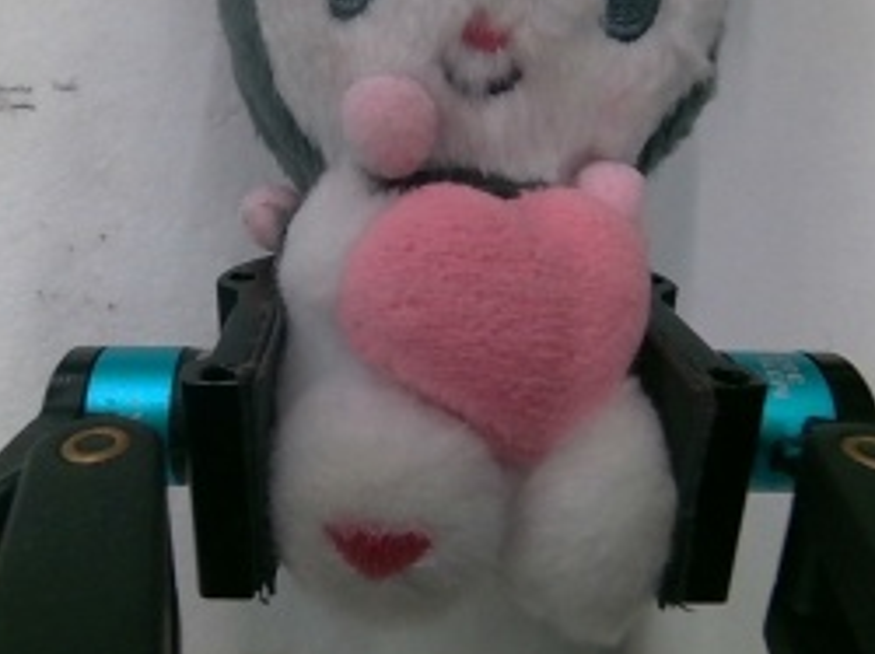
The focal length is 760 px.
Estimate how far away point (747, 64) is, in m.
0.12
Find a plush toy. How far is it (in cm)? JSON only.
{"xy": [474, 1], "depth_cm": 7.3}
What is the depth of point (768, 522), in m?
0.10
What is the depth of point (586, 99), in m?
0.07
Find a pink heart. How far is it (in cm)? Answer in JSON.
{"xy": [495, 288], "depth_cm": 6.0}
